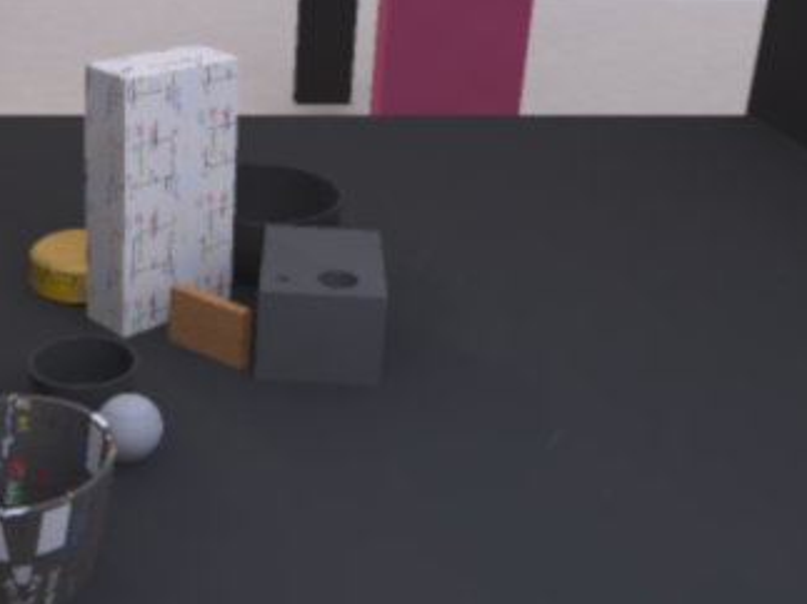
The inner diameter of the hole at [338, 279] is 31 millimetres.
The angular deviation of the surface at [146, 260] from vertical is 0 degrees.
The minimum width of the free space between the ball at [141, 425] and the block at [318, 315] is 110 millimetres.
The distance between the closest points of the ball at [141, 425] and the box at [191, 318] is 114 millimetres.
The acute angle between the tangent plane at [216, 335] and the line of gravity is 0 degrees.
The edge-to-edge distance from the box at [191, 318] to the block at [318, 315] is 6 millimetres.
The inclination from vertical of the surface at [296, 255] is 90 degrees.
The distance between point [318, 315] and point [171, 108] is 190 millimetres.
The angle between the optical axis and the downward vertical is 64 degrees.
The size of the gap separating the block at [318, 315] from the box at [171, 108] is 28 millimetres.
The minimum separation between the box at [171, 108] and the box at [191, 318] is 23 millimetres.
